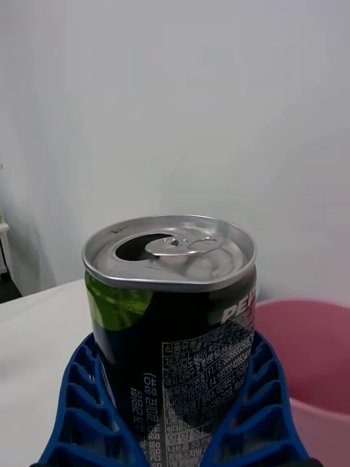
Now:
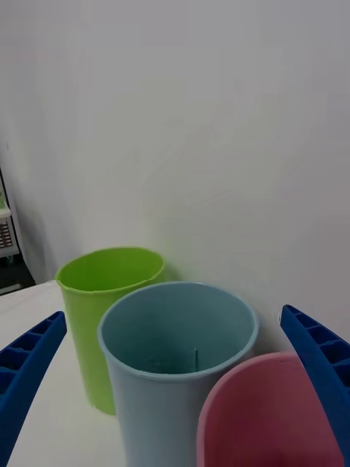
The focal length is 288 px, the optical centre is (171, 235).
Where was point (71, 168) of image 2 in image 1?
[76, 180]
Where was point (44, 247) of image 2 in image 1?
[39, 260]
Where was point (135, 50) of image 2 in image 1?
[145, 79]
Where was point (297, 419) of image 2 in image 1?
[292, 347]
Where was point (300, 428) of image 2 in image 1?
[294, 354]
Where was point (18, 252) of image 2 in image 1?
[6, 270]
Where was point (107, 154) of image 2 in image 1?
[116, 164]
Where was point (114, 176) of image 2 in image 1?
[122, 183]
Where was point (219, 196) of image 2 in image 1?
[220, 191]
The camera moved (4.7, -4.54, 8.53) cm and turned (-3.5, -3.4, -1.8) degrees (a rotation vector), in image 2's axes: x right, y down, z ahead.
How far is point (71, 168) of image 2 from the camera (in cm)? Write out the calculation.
Match in image 1: (76, 180)
Lens distortion: small
Without the rotation = (76, 180) rotated by (3.5, 3.4, 1.8) degrees = (95, 160)
Parallax in x = 95 − 71 = 24 px
Pixels from centre = 95 − 171 = -76 px
Depth = (focal length × move right − pixels from centre × move ahead) ÷ parallax = (288 × 4.7 − (-76) × 8.53) ÷ 24 = (1353.6 − (-648.28)) ÷ 24 = 2001.88 ÷ 24 = 83.4 cm
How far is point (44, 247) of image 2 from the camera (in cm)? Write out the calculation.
Match in image 1: (39, 260)
Lens distortion: small
Without the rotation = (39, 260) rotated by (3.5, 3.4, 1.8) degrees = (59, 238)
Parallax in x = 59 − 44 = 15 px
Pixels from centre = 59 − 171 = -112 px
Depth = (focal length × move right − pixels from centre × move ahead) ÷ parallax = (288 × 4.7 − (-112) × 8.53) ÷ 15 = (1353.6 − (-955.36)) ÷ 15 = 2308.96 ÷ 15 = 153.9 cm
